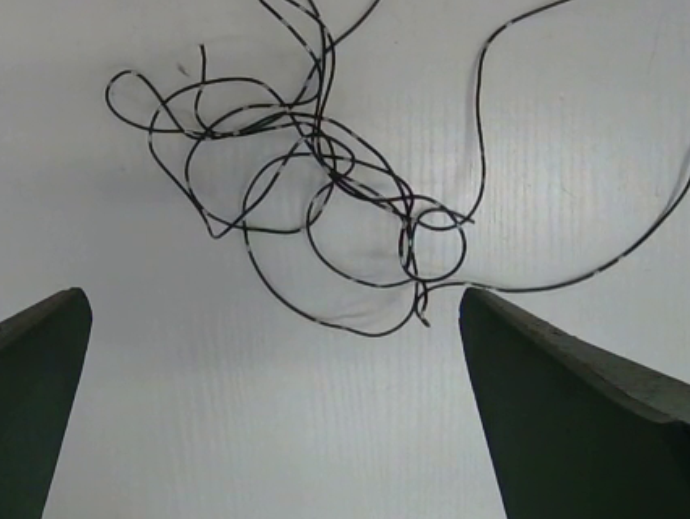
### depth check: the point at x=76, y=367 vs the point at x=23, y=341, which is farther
the point at x=76, y=367

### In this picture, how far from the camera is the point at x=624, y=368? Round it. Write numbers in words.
ten centimetres

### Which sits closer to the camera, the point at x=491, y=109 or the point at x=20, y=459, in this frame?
the point at x=20, y=459

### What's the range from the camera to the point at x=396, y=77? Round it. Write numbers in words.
twenty-seven centimetres

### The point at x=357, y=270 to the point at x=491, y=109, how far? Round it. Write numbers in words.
nine centimetres

